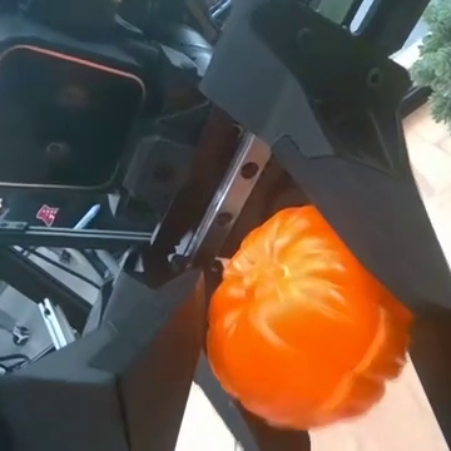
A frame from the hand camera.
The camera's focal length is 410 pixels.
the pumpkin measured width (inches): 2.0
depth reading for the pumpkin (inches): 3.5
